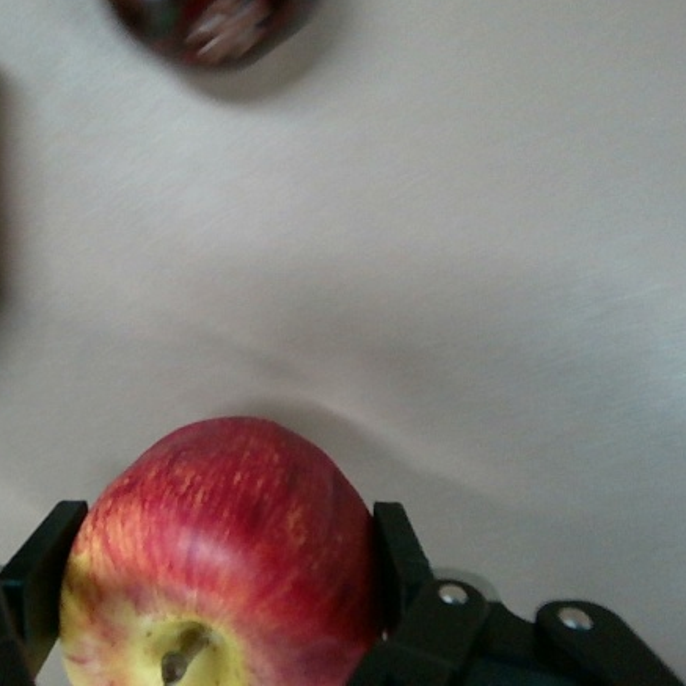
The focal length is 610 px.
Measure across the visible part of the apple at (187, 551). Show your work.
True size ≈ 6.2 cm
Edges: (71, 551), (374, 551)
Size in pixels = 374 - 71 = 303 px
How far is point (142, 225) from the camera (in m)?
0.196
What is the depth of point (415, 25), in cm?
18.0
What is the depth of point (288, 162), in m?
0.189
